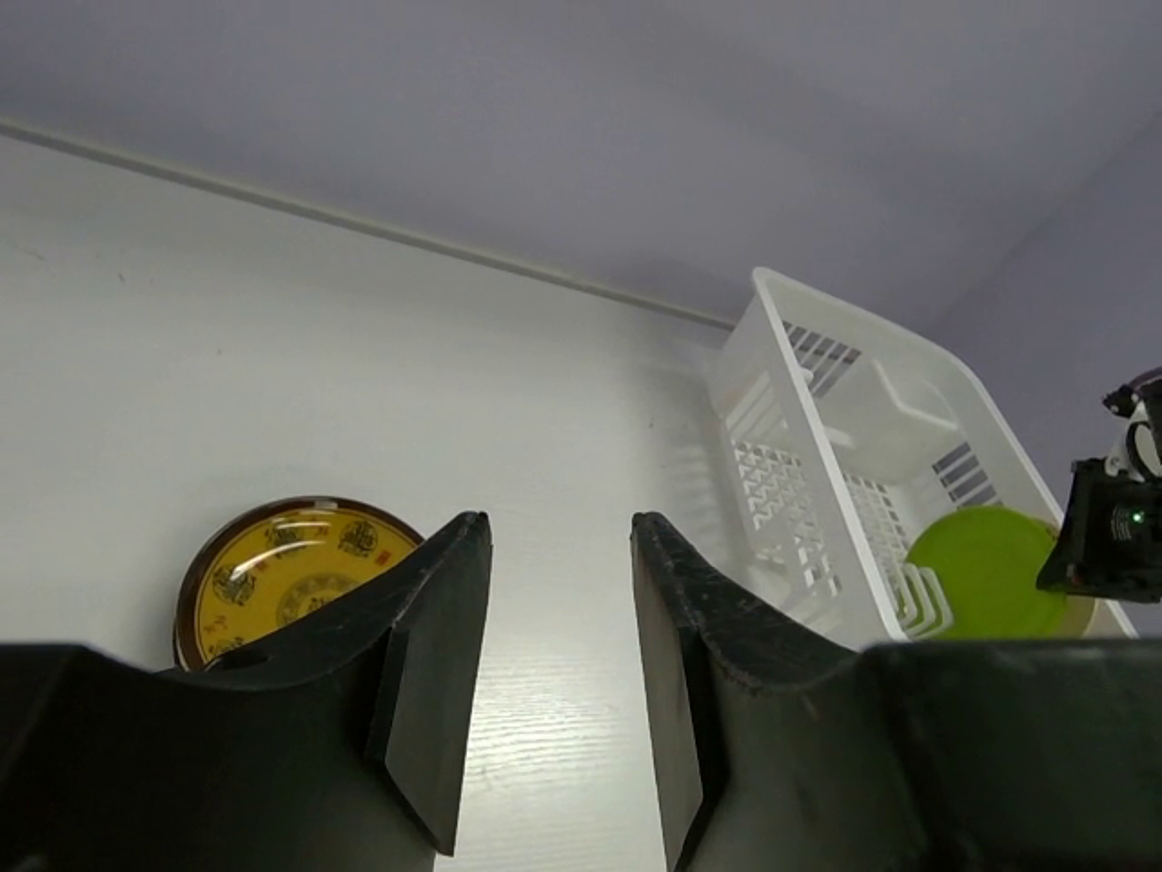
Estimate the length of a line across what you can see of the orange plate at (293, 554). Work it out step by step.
Actual span ≈ 12.5 cm
Edges: (176, 617), (375, 509)
Span in the image = √((375 - 176)² + (617 - 509)²) = 226 px
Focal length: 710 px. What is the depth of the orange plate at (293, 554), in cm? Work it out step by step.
Distance from the camera = focal length × actual span / span in the image = 710 × 12.5 / 226 = 39.3 cm
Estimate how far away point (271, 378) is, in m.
0.525
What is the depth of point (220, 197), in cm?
62.3
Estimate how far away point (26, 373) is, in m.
0.441
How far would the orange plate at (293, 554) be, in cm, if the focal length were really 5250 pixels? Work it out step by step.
Distance from the camera = focal length × actual span / span in the image = 5250 × 12.5 / 226 = 290.4 cm
